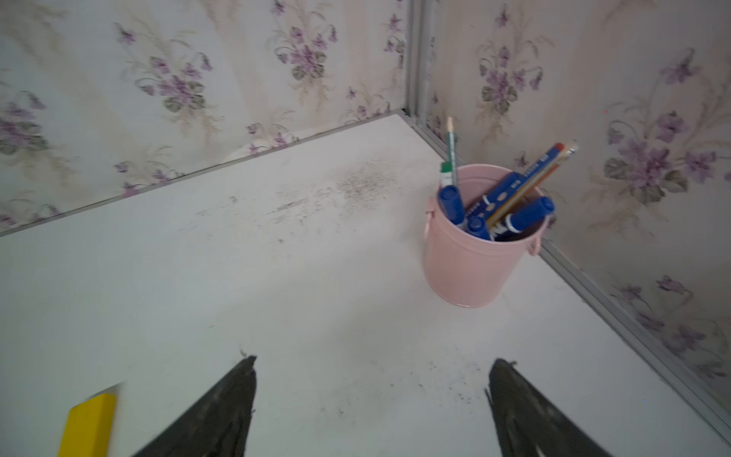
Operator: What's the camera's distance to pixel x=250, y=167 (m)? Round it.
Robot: 0.48m.
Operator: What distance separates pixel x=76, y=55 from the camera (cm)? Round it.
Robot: 36cm.
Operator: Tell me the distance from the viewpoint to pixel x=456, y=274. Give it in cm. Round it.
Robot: 26cm.
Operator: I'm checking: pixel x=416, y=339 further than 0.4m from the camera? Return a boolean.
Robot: False
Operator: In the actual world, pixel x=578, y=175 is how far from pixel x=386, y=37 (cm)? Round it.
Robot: 42cm.
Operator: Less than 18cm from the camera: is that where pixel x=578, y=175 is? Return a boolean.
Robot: False
